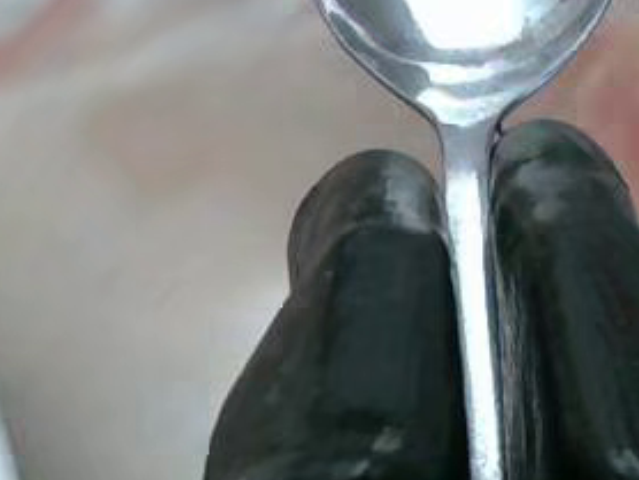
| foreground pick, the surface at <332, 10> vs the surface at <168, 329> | the surface at <332, 10> |
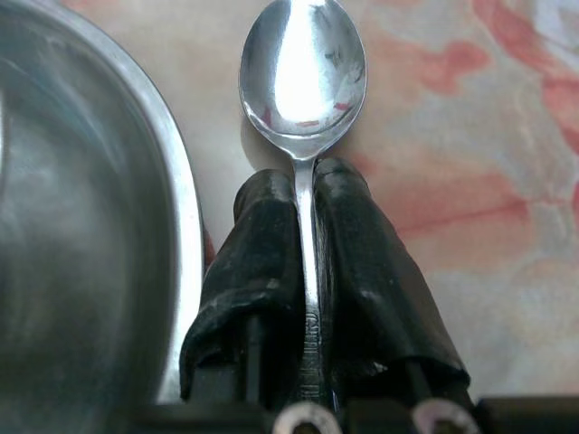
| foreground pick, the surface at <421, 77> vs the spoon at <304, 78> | the spoon at <304, 78> |
